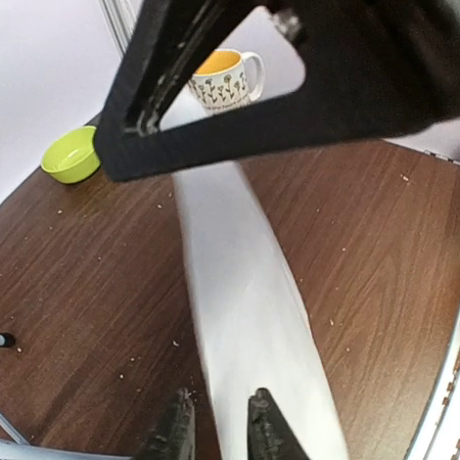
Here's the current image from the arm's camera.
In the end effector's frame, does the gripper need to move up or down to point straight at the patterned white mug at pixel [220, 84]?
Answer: Up.
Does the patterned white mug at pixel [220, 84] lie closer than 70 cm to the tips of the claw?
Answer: Yes.
